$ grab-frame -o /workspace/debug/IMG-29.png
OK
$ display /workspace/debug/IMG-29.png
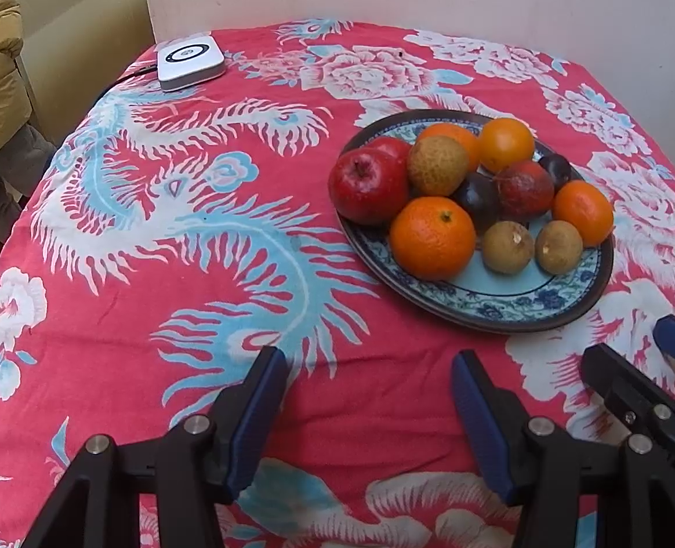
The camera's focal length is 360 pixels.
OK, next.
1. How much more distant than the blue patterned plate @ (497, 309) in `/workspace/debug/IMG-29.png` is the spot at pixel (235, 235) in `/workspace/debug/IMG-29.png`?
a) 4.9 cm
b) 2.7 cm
b)
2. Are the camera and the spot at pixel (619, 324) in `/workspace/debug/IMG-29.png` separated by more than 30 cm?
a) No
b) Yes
a)
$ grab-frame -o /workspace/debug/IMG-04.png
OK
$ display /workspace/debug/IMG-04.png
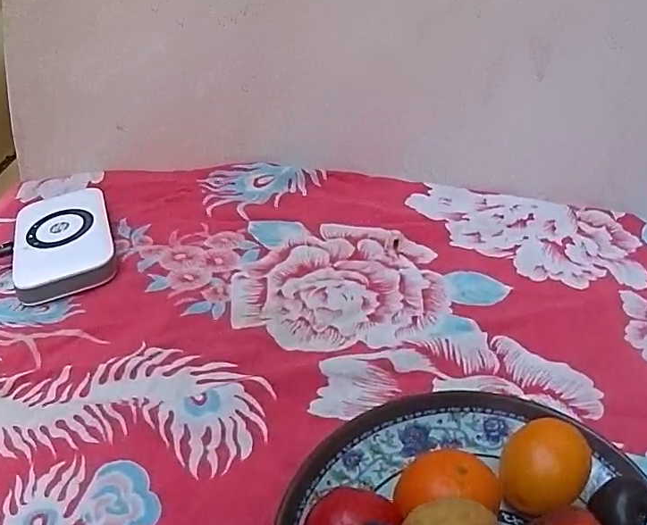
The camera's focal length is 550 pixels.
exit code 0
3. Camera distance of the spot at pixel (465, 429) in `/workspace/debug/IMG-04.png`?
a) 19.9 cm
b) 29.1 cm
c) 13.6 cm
a)
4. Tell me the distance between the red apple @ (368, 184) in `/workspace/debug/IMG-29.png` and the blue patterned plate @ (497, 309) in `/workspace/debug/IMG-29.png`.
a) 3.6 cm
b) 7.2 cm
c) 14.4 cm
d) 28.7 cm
b)
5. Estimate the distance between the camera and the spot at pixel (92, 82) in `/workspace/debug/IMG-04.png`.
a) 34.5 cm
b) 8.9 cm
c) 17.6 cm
a)
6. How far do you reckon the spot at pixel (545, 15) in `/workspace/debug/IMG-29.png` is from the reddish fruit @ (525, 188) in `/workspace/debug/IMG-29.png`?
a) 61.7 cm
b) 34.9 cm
b)
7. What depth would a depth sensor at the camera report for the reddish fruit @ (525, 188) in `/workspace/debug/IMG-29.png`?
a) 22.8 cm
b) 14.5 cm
b)
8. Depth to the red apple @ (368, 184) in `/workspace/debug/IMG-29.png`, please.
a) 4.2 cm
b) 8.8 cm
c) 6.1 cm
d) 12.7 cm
d)
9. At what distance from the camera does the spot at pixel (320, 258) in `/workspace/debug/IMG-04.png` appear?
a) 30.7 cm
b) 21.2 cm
a)
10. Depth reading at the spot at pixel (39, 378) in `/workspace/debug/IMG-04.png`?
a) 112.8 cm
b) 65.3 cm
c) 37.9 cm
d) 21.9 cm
d)
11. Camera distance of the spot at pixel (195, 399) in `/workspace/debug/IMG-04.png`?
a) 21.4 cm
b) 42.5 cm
a)
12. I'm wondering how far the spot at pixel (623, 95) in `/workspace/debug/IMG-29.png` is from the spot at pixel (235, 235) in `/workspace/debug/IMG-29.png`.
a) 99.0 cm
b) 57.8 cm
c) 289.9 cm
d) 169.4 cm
b)
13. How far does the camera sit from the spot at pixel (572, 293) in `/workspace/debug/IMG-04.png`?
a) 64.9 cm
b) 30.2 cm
b)
